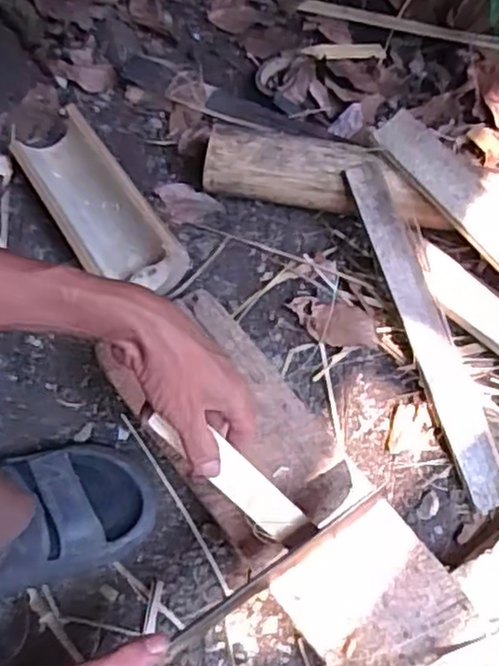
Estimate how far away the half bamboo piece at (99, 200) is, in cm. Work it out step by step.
Edge pixels: (47, 146), (162, 296)
True span ≈ 19.4 cm
Span in the image = sqrt((162 - 47)^2 + (296 - 146)^2) = 189 px
Focal length ≈ 690 px
Depth = focal length * true span / span in the image = 690 * 19.4 / 189 = 70.8 cm
